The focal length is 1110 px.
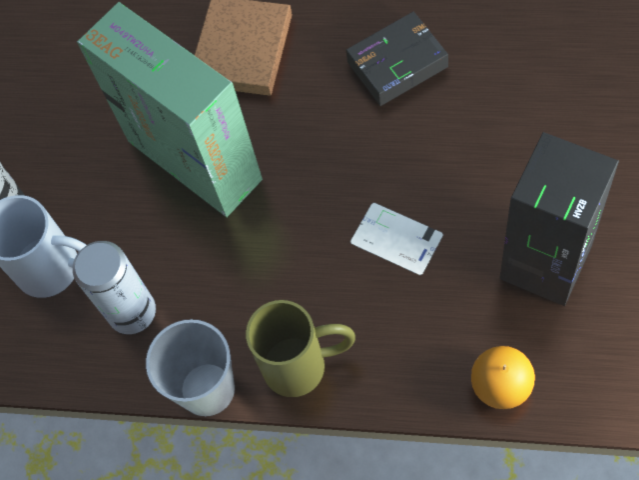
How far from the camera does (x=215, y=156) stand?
3.672ft

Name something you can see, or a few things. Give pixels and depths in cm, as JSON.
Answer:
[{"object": "box", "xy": [397, 58], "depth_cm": 125.8}, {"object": "card", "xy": [396, 238], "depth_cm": 119.6}]

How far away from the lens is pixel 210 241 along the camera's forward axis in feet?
3.993

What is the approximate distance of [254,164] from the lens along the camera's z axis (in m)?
1.202

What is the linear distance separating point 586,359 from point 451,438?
0.522ft

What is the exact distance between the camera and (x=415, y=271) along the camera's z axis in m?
1.179

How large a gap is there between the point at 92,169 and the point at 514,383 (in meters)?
0.538

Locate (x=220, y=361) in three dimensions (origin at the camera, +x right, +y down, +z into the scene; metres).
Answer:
(-0.102, 0.124, 1.135)

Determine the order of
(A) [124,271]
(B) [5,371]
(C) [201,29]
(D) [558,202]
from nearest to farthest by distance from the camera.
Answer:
(D) [558,202], (A) [124,271], (B) [5,371], (C) [201,29]

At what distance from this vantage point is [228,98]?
3.509 ft

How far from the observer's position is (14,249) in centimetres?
121.4

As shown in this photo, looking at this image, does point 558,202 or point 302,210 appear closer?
point 558,202

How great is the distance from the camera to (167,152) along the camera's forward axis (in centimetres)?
118.6

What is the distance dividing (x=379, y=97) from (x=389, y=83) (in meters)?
0.019

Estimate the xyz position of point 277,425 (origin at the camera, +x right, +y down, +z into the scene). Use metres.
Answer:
(-0.043, 0.188, 1.127)

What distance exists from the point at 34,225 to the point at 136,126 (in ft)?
0.510

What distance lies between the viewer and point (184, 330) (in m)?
1.086

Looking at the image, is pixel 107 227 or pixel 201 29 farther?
pixel 201 29
